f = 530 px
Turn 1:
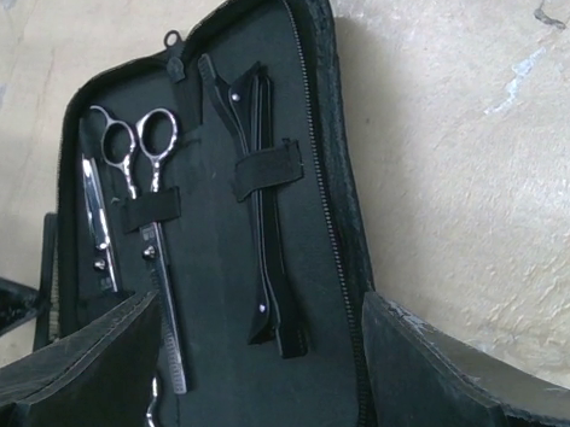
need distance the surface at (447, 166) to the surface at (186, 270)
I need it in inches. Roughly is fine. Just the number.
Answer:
5
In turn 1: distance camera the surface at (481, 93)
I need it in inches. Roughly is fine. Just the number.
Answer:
8
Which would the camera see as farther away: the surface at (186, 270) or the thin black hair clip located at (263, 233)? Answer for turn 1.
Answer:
surface at (186, 270)
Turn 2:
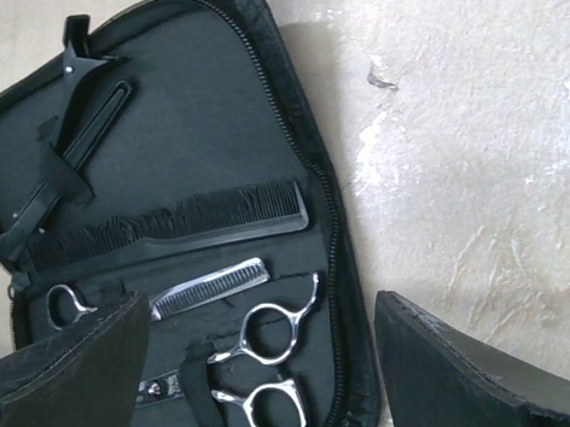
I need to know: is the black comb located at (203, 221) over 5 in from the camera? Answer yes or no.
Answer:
Yes
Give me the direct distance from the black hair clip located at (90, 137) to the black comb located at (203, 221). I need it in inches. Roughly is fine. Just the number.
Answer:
3
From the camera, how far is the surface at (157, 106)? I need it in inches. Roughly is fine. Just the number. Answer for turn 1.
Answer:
11
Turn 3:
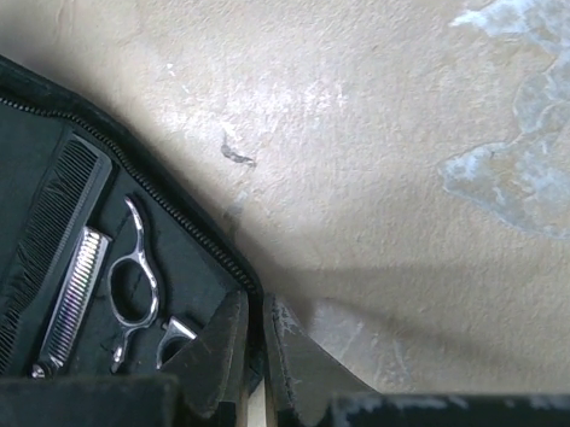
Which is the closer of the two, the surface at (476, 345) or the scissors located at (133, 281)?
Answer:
surface at (476, 345)
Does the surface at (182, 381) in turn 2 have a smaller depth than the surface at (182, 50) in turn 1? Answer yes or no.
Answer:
Yes
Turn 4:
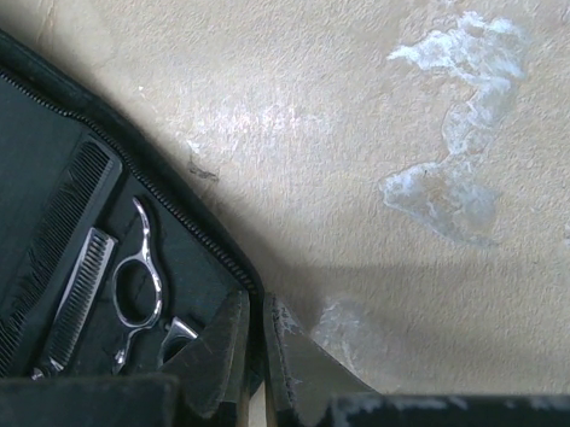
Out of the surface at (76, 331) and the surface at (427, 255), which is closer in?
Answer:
surface at (427, 255)
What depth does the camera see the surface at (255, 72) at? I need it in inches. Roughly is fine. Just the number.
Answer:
6
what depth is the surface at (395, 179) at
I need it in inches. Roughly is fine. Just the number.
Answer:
6
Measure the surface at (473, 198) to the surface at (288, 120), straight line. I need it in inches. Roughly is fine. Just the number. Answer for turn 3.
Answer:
2
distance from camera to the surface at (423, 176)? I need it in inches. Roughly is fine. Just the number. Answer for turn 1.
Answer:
8
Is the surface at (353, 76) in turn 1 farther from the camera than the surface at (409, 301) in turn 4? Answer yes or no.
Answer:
Yes
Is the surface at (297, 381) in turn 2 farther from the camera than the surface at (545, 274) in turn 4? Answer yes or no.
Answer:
Yes
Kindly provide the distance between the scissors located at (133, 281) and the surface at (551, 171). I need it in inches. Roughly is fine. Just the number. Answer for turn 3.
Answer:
5
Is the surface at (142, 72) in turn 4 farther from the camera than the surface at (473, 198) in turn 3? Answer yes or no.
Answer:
Yes
